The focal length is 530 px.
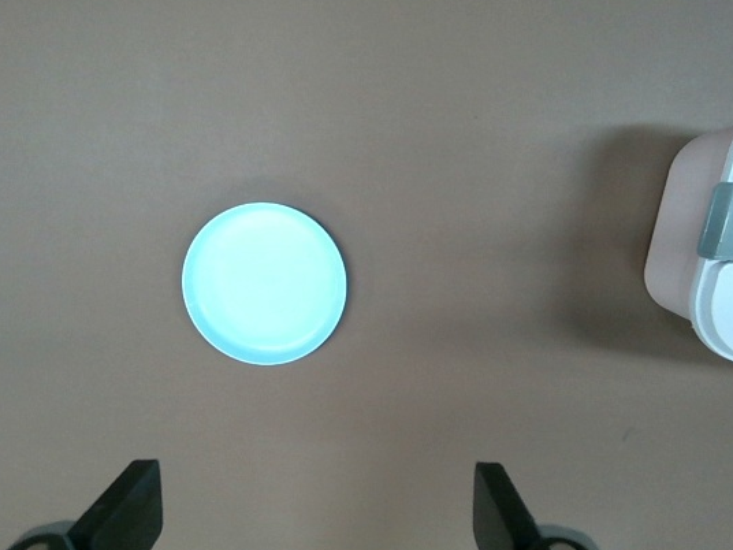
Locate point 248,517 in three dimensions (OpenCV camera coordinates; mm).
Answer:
(-151, 310, 660)

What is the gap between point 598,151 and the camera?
59.4 centimetres

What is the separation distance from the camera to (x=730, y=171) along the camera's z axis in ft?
1.49

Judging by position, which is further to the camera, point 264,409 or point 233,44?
point 264,409

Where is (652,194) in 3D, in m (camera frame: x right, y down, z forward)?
(0.320, -0.089, 0.602)

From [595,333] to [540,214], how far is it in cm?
15.7

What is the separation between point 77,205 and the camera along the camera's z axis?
1.957ft

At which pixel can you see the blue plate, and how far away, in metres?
[264,282], 0.610 metres

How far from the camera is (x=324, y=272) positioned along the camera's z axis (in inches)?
23.88

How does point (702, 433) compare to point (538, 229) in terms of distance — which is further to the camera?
point (702, 433)

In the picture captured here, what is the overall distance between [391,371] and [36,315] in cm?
43.0

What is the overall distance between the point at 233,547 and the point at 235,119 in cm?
53.2

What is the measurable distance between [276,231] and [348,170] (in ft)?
0.35

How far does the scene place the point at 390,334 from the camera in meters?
0.62

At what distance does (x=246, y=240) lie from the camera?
0.60 meters

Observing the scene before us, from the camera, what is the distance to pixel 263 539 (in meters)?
0.67

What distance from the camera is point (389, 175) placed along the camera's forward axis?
59.6 centimetres
